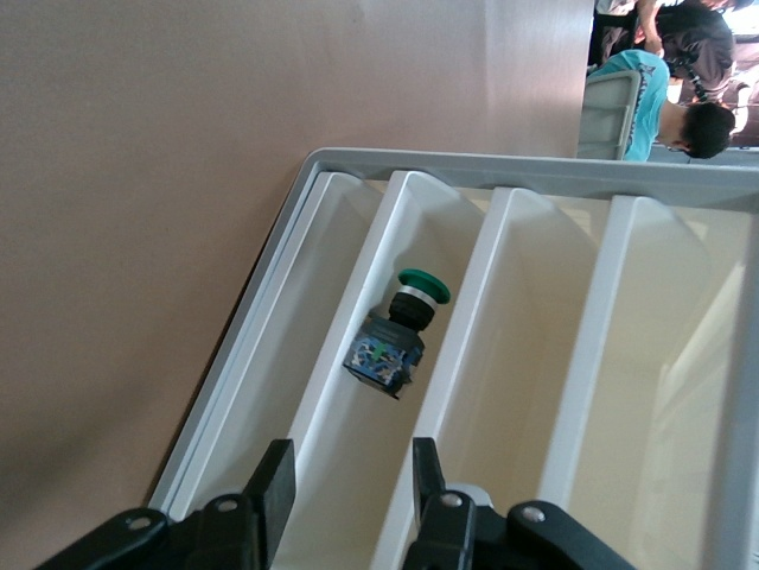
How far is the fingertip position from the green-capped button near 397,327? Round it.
13 cm
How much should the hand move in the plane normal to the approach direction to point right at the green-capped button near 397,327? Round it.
right by 2 cm and up by 3 cm
